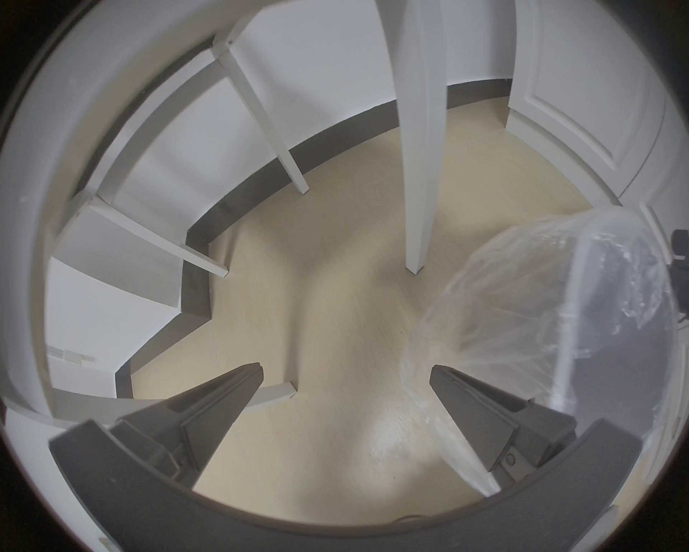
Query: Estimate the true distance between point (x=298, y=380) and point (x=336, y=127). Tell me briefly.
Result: Close to 63.2cm.
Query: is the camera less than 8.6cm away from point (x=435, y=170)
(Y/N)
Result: N
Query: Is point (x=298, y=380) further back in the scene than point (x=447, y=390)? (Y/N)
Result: Y
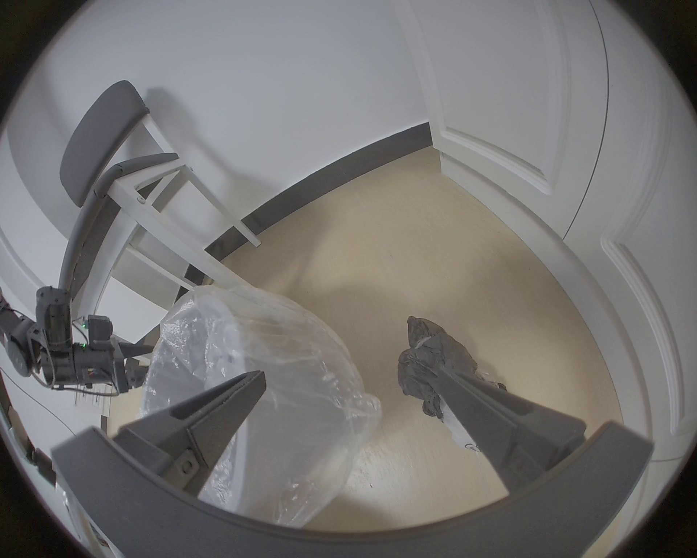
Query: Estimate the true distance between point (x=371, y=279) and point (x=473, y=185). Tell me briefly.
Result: Close to 33.7cm.
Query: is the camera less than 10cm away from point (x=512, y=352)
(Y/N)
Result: N
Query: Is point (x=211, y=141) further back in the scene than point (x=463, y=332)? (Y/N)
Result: Y
